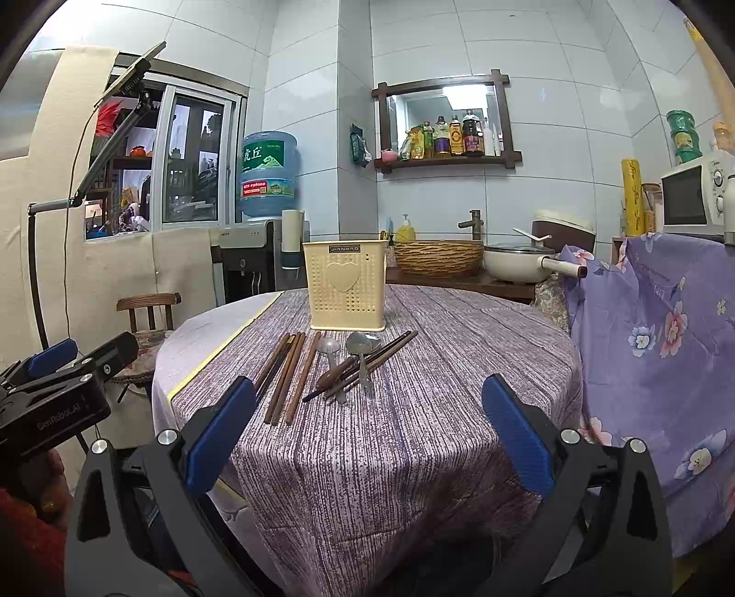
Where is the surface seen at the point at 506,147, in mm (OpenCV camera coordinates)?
(675, -731, 1126)

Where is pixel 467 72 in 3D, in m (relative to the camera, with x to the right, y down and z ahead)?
(0.547, -1.232, 1.121)

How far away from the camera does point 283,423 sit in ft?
0.765

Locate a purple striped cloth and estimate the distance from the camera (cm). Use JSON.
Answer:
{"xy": [413, 436], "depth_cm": 21.6}

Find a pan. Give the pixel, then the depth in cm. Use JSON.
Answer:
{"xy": [519, 264], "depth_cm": 84.8}

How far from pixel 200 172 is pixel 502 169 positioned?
4.873 feet

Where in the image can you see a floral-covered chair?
(652, 348)

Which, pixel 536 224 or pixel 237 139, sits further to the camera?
pixel 237 139

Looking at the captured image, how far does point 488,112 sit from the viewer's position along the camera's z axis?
3.760 feet

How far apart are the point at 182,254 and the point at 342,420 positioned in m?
1.120

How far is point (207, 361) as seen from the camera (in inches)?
13.94

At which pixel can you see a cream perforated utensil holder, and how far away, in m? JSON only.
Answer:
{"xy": [345, 286], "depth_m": 0.477}

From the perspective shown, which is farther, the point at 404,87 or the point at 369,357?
the point at 404,87

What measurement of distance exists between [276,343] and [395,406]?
24.9cm

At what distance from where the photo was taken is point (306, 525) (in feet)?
0.630

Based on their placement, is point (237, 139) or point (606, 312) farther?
point (237, 139)

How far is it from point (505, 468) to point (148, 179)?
4.862ft

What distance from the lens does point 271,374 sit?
32.7cm

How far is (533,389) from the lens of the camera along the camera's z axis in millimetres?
264

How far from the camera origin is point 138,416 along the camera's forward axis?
30.11 inches

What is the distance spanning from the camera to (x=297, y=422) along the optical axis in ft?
0.773
